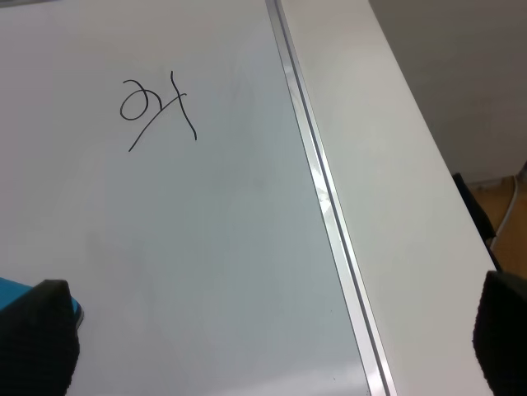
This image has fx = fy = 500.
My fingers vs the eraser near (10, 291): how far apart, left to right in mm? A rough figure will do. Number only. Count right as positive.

-199

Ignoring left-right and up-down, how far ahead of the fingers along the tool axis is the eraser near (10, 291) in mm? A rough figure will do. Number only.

253

